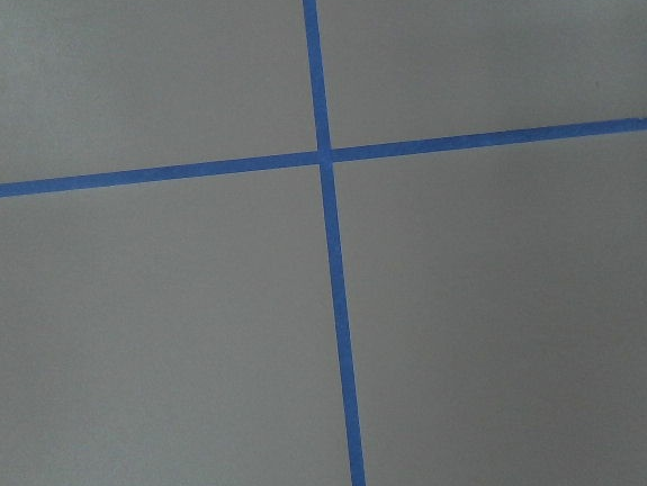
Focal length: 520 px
(1) Distance from camera to the surface at [21, 68]: does it exceed 0.23 metres?
Solution: yes
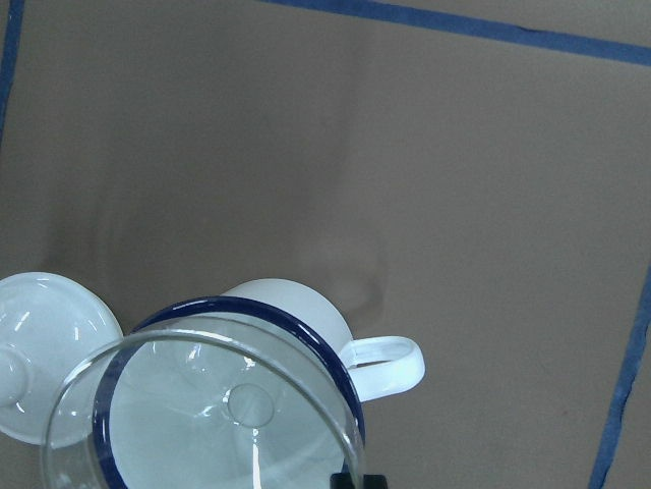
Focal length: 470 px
(2) Distance from camera to the surface at [202, 37]: does it exceed 0.15 metres?
Solution: yes
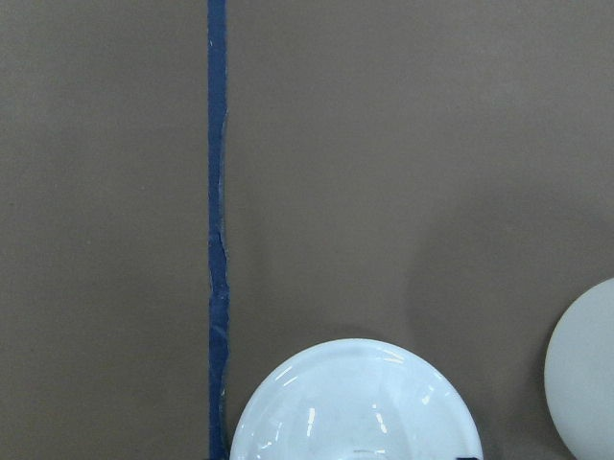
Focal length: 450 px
(3) Distance from camera to the surface at [347, 319]: does it exceed 0.49 metres?
Solution: no
